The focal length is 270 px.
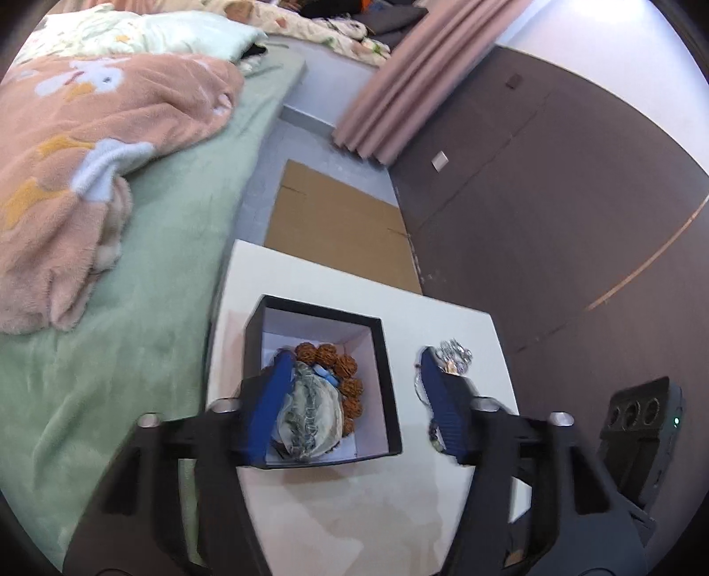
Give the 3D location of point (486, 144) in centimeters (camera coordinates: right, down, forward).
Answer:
(60.4, -64.2, 102.4)

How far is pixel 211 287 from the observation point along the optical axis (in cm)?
23.7

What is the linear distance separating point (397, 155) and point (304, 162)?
0.732 m

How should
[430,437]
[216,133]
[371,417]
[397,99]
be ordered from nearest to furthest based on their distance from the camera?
[371,417]
[430,437]
[216,133]
[397,99]

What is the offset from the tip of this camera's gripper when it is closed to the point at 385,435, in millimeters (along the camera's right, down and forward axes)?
(24, 82, 58)

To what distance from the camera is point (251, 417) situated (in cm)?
7.2

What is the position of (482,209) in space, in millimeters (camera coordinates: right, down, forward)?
(518, -305, 993)

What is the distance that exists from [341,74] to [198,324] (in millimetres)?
1628

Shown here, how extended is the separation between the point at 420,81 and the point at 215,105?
1281mm

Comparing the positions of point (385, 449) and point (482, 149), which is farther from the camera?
point (482, 149)

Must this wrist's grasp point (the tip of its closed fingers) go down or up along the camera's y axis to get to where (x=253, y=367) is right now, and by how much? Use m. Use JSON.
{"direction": "down", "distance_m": 0.020}

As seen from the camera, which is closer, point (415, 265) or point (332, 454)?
point (332, 454)

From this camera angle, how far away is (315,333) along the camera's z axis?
236mm

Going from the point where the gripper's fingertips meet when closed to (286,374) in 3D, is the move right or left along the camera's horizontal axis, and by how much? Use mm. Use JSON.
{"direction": "left", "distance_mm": 27}

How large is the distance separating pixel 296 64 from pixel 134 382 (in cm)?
122.2

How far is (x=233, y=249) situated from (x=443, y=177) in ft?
4.088

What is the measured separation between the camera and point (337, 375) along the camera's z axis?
21.8 centimetres

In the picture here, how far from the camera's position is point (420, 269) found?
1.246 meters

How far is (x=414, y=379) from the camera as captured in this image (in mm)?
300

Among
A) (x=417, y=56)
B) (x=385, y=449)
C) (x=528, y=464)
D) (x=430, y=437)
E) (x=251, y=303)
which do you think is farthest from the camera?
(x=417, y=56)

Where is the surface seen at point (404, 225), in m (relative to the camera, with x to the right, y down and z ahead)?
(0.273, -0.322, 1.446)

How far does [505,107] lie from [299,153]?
108.2cm

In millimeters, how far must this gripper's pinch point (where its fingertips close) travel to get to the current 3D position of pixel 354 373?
114

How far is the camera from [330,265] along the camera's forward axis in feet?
3.240

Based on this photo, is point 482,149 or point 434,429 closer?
point 434,429

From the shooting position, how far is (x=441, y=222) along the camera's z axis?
1195mm

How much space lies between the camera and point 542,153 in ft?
2.501
